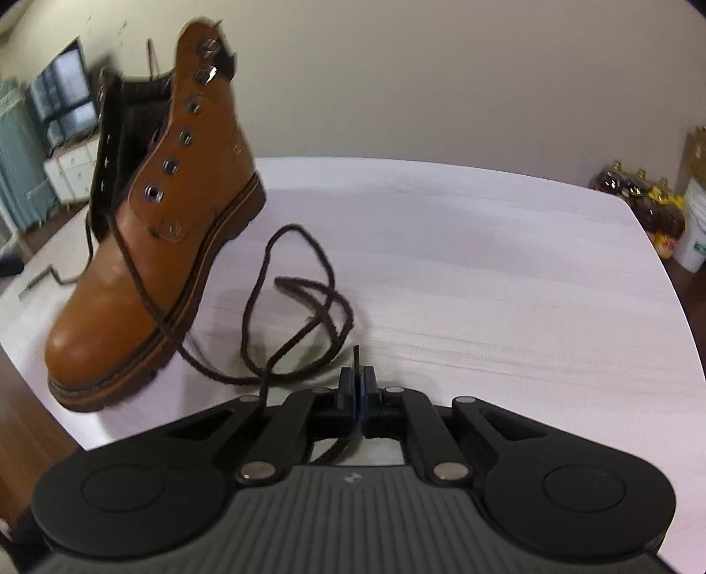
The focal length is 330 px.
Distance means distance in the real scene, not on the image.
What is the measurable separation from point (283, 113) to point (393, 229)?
163.4 centimetres

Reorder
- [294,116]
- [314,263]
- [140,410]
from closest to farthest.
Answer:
1. [140,410]
2. [314,263]
3. [294,116]

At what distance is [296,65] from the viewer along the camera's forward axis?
4.232 feet

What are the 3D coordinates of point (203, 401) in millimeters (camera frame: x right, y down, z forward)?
(-87, 55, 169)

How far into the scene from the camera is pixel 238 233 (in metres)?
0.268

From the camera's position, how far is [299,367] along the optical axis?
18.0 cm

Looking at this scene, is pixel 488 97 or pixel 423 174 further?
pixel 488 97

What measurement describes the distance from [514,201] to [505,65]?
1.322 m

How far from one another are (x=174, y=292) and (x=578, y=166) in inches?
69.90

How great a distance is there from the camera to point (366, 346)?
0.183 metres

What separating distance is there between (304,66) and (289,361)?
1.638 metres

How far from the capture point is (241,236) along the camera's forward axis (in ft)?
0.879

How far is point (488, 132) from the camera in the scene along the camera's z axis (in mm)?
1328

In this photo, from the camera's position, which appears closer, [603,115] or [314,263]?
[314,263]

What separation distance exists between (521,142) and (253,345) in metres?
1.622

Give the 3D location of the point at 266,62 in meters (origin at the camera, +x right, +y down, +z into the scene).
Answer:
(-0.448, -1.223, 1.288)

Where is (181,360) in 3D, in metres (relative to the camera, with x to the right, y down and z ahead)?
(-0.110, 0.035, 0.186)

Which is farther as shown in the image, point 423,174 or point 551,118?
point 551,118

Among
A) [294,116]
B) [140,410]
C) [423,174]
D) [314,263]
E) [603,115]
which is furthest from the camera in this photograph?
[294,116]

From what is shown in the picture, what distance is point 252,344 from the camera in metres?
0.192

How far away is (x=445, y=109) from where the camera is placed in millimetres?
1309

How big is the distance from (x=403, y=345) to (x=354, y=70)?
155.7cm

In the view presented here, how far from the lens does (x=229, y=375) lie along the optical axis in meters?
0.179
